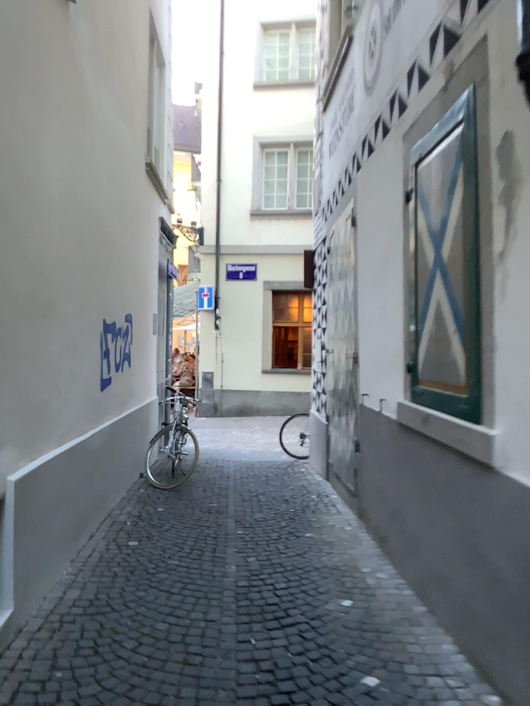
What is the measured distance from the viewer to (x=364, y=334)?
15.4 feet

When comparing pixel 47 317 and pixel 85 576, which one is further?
pixel 85 576

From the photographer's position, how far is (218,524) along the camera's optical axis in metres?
4.66

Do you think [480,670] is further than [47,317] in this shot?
No

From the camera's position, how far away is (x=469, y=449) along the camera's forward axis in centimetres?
265

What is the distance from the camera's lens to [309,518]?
4.87m

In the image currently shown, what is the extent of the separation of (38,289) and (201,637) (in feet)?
6.35

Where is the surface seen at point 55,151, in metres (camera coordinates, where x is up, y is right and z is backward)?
(1.10, -1.19, -3.33)

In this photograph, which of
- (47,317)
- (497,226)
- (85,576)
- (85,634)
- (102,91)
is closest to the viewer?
(497,226)

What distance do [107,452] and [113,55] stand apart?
3212 millimetres

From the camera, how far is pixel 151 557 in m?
3.86

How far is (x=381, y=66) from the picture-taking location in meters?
4.07

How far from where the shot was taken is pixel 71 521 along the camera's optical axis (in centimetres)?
374

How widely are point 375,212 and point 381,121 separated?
62 centimetres

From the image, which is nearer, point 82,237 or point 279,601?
point 279,601

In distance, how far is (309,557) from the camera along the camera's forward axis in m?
3.96

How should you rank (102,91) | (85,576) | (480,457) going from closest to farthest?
(480,457) < (85,576) < (102,91)

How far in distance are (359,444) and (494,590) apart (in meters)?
2.55

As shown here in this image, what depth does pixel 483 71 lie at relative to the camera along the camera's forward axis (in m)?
2.38

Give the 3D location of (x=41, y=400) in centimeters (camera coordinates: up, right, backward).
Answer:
(-29, -120, -315)

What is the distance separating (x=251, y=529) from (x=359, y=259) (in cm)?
233

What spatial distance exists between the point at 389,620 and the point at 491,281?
5.88 feet

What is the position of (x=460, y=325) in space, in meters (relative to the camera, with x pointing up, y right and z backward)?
(0.09, 0.93, -2.75)
